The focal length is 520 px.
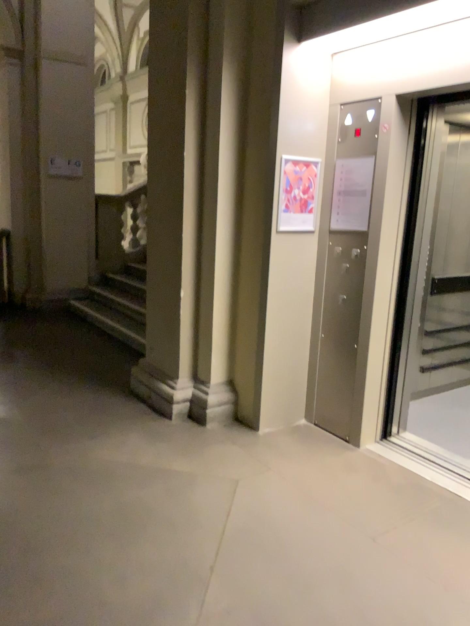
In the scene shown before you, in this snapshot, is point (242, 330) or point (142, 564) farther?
point (242, 330)

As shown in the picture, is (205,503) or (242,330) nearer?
(205,503)

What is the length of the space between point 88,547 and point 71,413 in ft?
4.95

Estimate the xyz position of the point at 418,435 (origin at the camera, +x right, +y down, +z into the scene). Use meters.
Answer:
(1.27, 0.89, 3.60)

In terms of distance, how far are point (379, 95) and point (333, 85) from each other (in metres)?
0.37

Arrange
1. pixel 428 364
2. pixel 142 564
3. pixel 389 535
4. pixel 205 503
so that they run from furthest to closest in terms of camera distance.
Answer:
pixel 428 364 > pixel 205 503 > pixel 389 535 > pixel 142 564

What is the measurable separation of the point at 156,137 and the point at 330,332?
1748mm

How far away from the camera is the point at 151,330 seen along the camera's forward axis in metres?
3.85

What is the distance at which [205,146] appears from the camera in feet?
11.1

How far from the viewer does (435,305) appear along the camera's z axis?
13.3 ft

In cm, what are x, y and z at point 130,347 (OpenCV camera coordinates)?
(-99, 39, 498)

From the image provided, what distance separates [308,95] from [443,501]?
247 cm

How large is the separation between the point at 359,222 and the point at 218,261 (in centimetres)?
94

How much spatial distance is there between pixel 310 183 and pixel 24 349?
315 cm

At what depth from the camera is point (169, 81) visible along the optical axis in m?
3.45

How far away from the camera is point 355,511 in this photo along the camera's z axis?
2.62 m

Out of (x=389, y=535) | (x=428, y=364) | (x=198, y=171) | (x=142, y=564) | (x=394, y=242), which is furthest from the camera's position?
(x=428, y=364)

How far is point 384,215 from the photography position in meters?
3.08

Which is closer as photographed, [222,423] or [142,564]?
[142,564]

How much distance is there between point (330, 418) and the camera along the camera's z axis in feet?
11.5

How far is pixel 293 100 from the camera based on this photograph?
3172mm

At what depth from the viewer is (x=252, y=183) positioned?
11.1 ft

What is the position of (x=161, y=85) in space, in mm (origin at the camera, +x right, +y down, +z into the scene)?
(-482, -1467, 3479)
